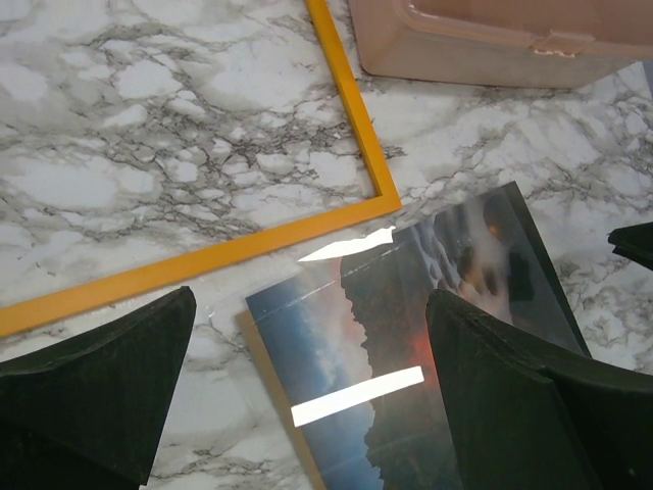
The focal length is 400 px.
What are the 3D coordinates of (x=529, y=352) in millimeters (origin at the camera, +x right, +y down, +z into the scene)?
(43, 22, 85)

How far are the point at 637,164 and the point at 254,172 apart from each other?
646 millimetres

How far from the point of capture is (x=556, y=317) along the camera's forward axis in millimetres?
526

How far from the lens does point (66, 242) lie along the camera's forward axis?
33.8 cm

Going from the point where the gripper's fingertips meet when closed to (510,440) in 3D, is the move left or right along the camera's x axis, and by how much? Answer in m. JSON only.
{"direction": "right", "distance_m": 0.044}

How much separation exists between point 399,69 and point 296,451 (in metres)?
0.432

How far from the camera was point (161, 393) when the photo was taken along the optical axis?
118 mm

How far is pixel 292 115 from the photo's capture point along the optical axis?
0.439 meters

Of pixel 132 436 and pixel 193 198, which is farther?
pixel 193 198

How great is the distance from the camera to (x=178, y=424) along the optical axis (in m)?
0.344

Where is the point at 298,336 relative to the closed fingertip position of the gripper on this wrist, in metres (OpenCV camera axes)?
(-0.024, 0.067, 0.247)

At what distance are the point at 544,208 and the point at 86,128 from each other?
1.847ft

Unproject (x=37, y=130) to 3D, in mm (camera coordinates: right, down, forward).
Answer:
(-255, -104, 345)

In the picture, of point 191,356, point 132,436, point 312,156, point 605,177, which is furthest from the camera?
point 605,177

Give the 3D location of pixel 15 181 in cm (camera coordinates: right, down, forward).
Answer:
(-26.4, -5.8, 33.2)

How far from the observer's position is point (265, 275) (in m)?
0.396

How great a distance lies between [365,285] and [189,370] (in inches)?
7.67

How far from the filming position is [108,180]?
0.359 m

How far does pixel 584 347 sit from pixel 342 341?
355 mm

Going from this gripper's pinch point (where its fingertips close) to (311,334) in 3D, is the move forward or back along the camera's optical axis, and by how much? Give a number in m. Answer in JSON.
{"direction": "forward", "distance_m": 0.253}

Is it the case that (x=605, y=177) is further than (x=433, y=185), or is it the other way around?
(x=605, y=177)

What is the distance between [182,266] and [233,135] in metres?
0.148

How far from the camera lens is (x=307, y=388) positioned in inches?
15.37

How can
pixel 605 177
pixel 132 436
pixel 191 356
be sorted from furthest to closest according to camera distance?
1. pixel 605 177
2. pixel 191 356
3. pixel 132 436

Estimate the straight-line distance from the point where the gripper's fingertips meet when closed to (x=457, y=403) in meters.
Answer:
0.061

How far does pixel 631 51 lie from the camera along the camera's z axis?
51.1 cm

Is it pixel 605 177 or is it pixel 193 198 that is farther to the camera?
pixel 605 177
